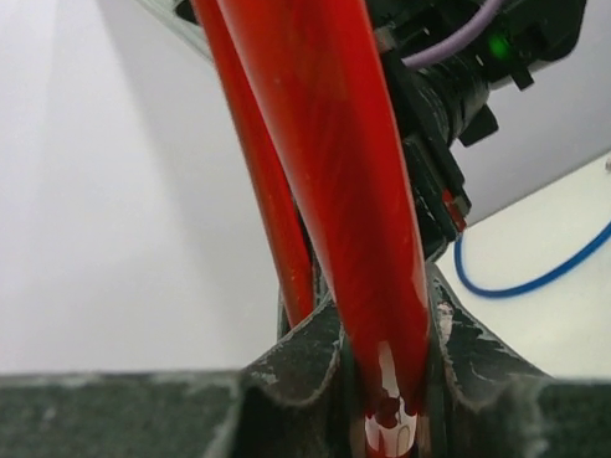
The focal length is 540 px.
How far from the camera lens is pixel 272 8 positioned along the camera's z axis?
63mm

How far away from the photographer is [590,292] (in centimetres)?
61.0

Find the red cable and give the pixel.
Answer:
(325, 128)

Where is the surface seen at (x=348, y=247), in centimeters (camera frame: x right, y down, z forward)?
(0.7, 0.3, 8.1)

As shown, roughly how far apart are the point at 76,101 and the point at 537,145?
78.2cm

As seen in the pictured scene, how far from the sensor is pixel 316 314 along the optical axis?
0.105 m

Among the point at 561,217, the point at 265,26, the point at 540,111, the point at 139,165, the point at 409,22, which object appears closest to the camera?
the point at 265,26

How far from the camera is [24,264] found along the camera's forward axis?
2.639 feet

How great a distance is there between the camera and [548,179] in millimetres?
935

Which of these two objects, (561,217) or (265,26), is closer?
(265,26)

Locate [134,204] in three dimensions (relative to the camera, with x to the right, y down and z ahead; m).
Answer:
(-0.266, -0.041, 0.916)

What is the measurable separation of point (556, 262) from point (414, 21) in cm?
54.2

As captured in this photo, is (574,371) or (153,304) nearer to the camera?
(574,371)

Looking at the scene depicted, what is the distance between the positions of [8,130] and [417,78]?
0.787 m

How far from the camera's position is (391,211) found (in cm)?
8.0

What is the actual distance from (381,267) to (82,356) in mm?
793

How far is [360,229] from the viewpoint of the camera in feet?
0.260

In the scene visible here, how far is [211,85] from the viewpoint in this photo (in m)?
1.086
